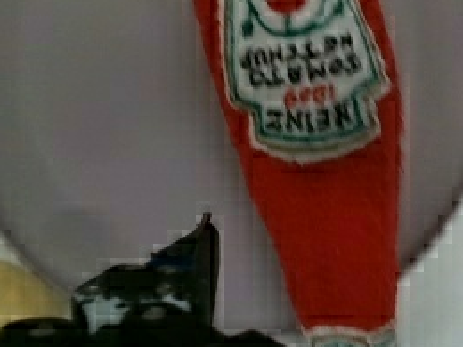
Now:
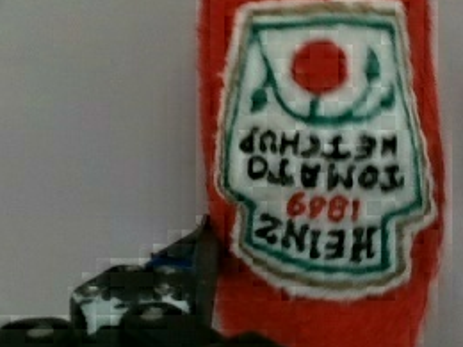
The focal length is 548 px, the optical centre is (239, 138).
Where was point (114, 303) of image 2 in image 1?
on the gripper
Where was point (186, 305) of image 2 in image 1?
on the gripper
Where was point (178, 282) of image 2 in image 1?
on the gripper
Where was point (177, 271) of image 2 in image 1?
on the gripper
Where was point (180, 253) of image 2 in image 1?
on the gripper
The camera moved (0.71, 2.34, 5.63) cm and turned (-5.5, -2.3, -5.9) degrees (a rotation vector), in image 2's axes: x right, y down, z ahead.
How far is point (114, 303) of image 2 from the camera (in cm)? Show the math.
In image 1: it moves with the camera, so can't triangulate
Depth by eye ≈ 10.5 cm
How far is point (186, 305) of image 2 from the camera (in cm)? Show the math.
In image 1: it moves with the camera, so can't triangulate
Depth by eye ≈ 10.7 cm
